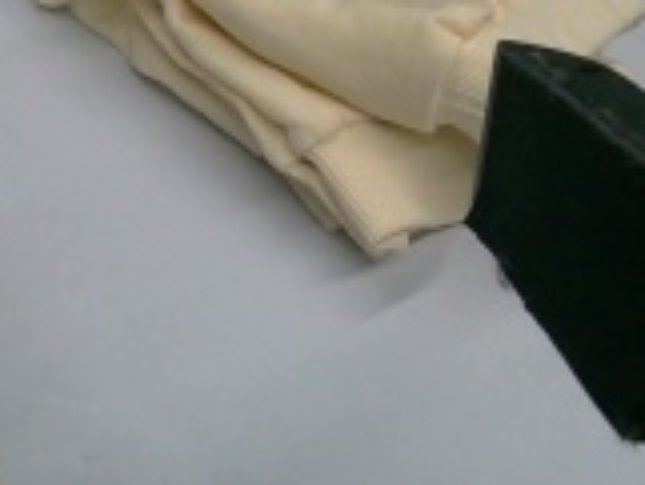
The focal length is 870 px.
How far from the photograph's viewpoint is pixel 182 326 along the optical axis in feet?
0.729

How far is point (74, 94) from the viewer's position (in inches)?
10.98

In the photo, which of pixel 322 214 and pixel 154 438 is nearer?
pixel 154 438

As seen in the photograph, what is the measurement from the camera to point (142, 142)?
0.879ft

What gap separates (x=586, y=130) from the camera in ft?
0.308

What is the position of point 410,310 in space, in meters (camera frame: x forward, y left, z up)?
(0.241, -0.022, -0.018)

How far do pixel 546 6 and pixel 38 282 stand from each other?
171mm

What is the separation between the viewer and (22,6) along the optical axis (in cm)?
31.0

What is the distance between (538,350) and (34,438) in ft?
0.425

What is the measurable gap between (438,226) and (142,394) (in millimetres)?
104

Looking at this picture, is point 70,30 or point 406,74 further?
point 70,30

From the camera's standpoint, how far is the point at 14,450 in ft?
0.621

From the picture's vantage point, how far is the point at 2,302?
215 mm

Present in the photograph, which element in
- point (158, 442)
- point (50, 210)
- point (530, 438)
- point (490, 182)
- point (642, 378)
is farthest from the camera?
point (50, 210)

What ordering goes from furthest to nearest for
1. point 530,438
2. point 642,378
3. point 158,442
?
point 530,438 → point 158,442 → point 642,378

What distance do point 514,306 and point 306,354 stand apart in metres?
0.062

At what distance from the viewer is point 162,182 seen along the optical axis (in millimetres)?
257

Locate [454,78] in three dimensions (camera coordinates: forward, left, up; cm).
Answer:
(23.3, -3.4, 4.3)

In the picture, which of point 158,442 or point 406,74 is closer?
point 158,442

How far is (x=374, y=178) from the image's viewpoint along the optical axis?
242 mm

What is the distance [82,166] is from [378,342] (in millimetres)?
101

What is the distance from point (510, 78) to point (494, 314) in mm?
145

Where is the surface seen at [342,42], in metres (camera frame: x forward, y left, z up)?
(0.238, -0.005, 0.055)
